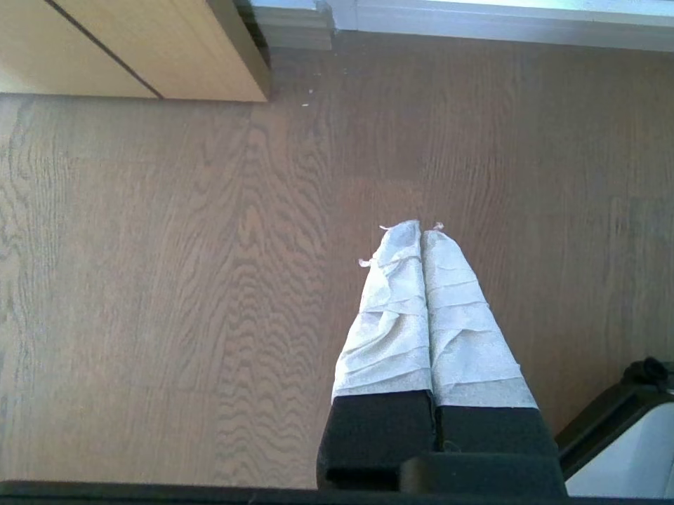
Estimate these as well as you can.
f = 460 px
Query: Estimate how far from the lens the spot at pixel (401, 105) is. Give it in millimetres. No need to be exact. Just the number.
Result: 666
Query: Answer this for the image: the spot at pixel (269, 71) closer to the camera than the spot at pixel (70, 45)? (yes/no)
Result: no
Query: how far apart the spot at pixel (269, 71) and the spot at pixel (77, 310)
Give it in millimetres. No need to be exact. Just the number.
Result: 445
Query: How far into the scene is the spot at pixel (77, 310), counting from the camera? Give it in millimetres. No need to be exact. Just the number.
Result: 685
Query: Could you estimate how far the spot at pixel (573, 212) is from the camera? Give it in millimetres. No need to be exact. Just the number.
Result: 628
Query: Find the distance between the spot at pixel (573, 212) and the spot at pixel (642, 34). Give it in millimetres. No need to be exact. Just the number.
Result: 266
